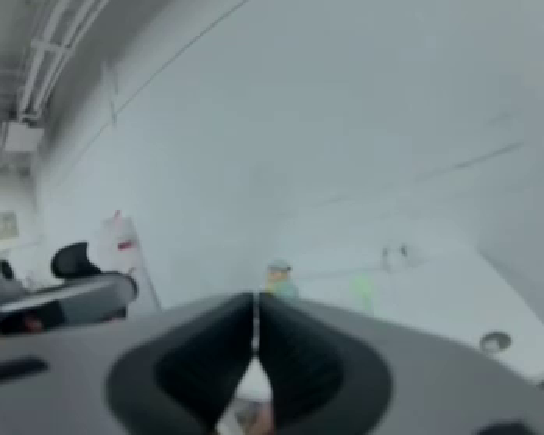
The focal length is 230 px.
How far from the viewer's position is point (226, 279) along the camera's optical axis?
4.195ft

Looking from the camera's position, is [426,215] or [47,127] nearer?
[426,215]

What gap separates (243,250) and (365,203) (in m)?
0.619

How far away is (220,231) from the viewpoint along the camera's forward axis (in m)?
1.227

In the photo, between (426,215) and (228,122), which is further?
(228,122)

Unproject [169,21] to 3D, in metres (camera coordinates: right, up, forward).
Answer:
(-0.643, 1.225, 1.085)

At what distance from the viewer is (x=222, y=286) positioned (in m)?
1.312

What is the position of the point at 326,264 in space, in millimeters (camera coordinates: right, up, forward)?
(226, -196, 981)

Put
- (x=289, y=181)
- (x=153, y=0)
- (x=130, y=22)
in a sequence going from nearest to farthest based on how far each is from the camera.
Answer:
(x=289, y=181) → (x=153, y=0) → (x=130, y=22)

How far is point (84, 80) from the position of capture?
5.759ft

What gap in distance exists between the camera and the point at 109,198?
71.36 inches

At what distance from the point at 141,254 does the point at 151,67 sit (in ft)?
4.530

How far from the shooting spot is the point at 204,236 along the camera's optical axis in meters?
1.292

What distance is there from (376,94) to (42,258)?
22.725ft

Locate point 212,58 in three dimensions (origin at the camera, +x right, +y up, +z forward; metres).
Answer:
(-0.296, 0.806, 1.005)

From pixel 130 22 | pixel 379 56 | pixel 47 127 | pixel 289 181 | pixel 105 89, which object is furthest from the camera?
pixel 47 127

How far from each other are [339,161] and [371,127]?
0.174 metres

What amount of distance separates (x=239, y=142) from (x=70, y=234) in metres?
3.211

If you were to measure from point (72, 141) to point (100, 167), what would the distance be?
0.920 metres

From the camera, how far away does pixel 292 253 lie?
3.434ft

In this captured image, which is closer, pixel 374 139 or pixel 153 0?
pixel 374 139

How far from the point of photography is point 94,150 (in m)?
1.831

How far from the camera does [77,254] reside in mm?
937
